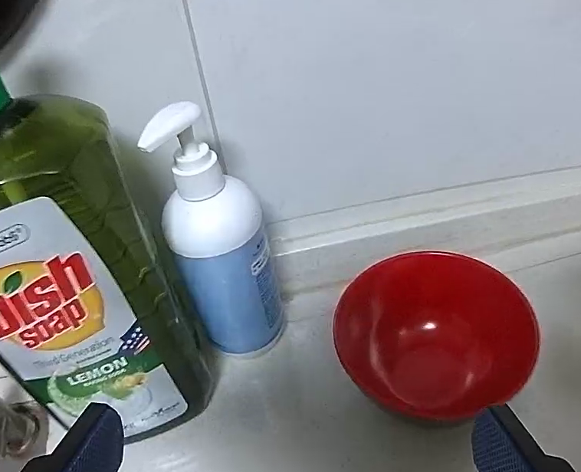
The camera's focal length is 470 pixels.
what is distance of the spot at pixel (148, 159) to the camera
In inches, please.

11.0

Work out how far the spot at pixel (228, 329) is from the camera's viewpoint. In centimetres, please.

30.6

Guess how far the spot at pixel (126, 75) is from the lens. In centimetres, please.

25.9

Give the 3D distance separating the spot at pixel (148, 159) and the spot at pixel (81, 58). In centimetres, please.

7.6

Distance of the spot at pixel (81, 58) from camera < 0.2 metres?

no

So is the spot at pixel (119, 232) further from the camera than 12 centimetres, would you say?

yes

